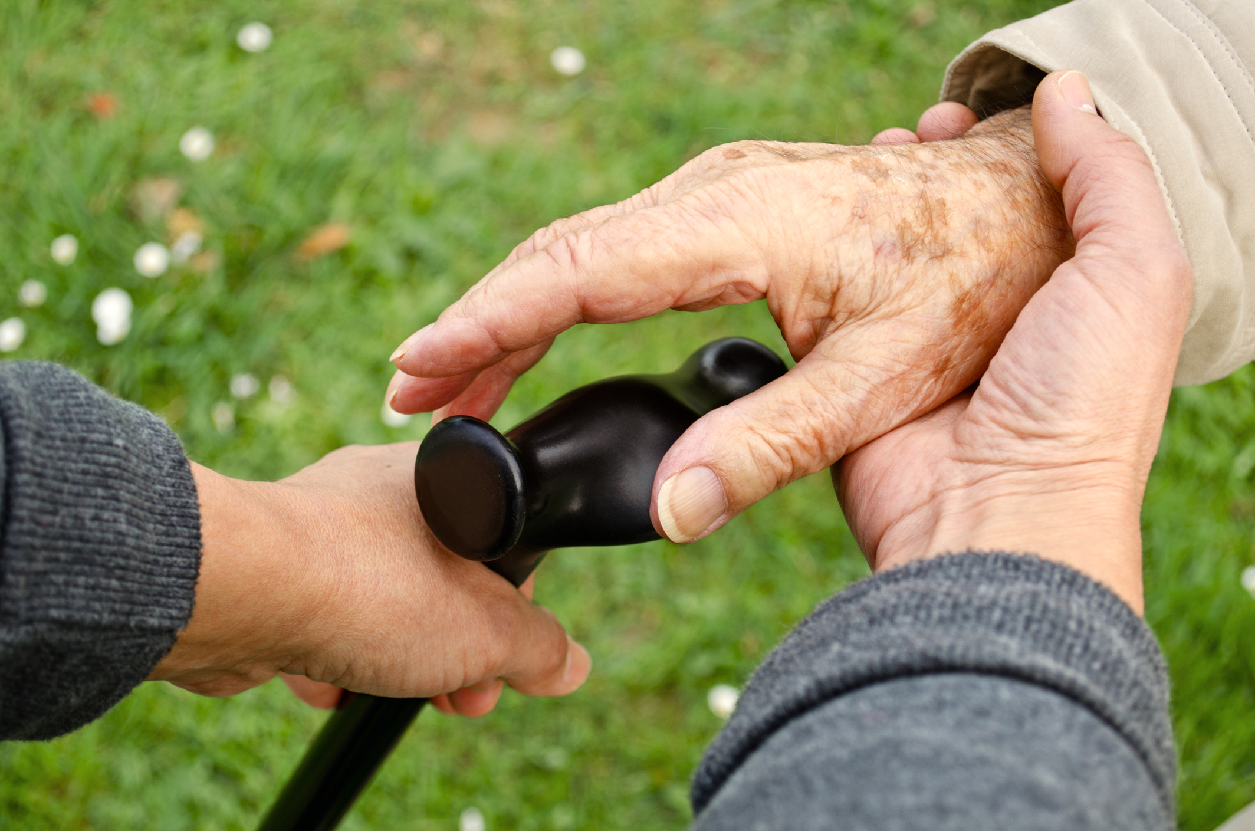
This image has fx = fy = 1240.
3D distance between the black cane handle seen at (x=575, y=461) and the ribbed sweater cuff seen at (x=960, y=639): 4.4 inches
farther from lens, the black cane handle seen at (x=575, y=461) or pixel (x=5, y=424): the black cane handle seen at (x=575, y=461)
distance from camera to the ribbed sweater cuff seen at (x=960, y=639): 10.1 inches
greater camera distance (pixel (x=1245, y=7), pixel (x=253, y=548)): pixel (x=1245, y=7)
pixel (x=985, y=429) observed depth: 13.6 inches
